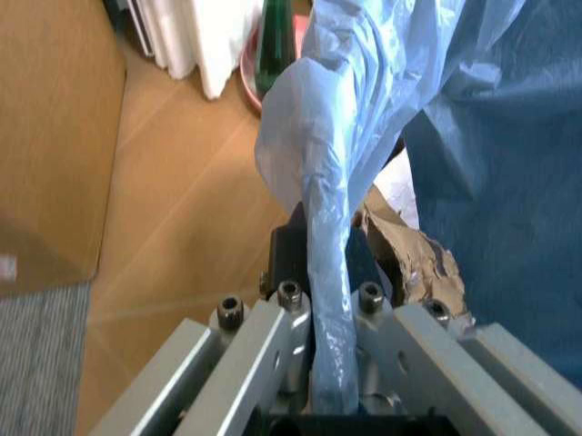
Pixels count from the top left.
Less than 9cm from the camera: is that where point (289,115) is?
No.
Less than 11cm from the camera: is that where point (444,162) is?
No.
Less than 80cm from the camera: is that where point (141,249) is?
Yes.
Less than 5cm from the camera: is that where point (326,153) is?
No.
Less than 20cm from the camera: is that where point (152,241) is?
No.
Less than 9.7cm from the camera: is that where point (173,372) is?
Yes.
